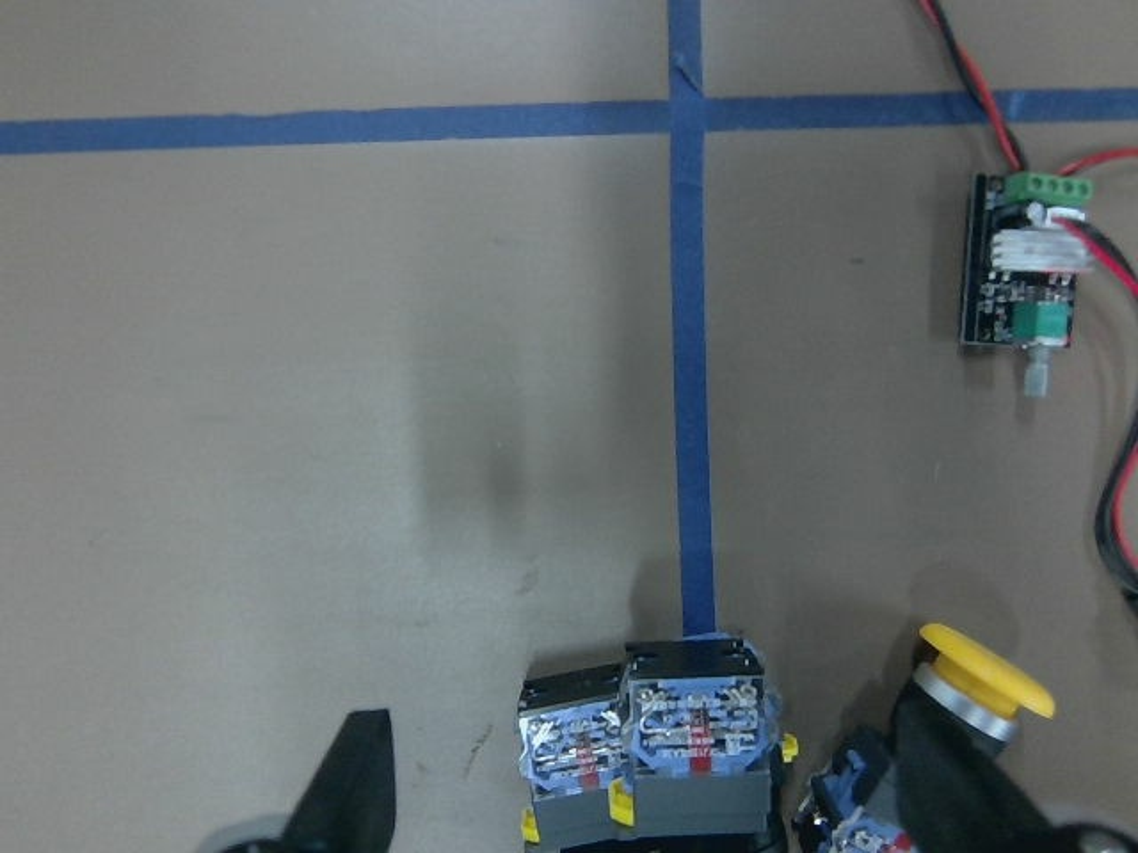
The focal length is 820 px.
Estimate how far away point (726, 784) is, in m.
0.20
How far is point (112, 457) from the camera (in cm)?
25.0
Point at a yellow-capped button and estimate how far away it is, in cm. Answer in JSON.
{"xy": [998, 685], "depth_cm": 22.1}
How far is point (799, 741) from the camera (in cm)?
25.6
